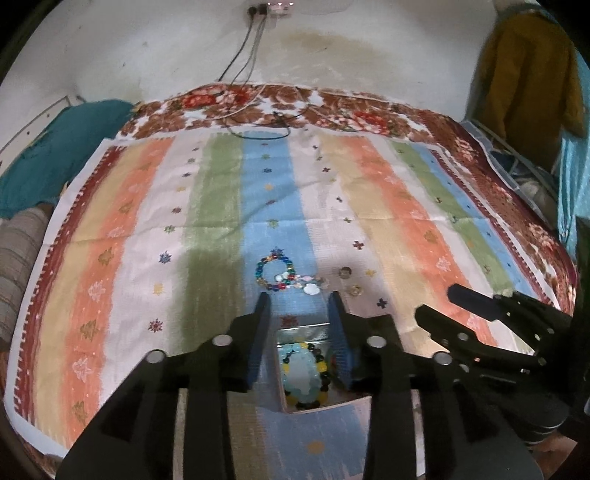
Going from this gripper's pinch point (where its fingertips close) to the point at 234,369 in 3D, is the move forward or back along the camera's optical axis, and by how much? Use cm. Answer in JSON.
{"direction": "back", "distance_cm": 6.2}

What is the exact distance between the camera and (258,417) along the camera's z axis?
20.0 cm

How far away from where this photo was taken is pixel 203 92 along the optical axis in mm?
709

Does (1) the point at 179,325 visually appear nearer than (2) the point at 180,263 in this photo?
Yes

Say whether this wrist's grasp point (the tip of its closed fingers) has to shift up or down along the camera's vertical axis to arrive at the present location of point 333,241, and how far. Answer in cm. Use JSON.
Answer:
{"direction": "up", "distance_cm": 3.9}

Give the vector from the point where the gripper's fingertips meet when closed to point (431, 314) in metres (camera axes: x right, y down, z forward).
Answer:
(0.094, 0.015, 0.004)

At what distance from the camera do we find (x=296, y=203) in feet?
1.43

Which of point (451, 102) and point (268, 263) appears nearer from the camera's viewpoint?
point (268, 263)

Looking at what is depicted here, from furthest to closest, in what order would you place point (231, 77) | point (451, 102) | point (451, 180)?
point (451, 102), point (231, 77), point (451, 180)

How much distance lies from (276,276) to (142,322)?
212 millimetres

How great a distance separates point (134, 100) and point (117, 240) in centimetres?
80.1

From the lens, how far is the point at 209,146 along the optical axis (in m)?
0.55

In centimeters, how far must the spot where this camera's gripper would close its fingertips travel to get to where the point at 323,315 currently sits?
18.7

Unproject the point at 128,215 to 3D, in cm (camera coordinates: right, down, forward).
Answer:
(-34.6, -5.8, 36.3)

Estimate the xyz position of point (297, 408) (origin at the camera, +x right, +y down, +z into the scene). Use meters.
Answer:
(-0.002, 0.190, 0.213)

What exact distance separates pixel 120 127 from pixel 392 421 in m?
0.98

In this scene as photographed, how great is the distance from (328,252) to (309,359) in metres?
0.18

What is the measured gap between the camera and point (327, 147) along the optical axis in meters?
0.60

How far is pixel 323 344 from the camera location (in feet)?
0.90

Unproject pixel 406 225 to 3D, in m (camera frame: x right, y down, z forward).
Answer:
(0.229, -0.038, 0.443)

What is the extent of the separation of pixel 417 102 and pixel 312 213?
1.00 m

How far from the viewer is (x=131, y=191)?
1.331 feet

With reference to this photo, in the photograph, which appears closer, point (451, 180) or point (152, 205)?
point (152, 205)

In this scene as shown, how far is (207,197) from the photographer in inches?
16.56

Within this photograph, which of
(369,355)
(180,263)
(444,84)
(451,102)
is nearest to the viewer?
(369,355)

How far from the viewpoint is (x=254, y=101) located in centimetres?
74.2

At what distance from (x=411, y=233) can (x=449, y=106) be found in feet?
3.50
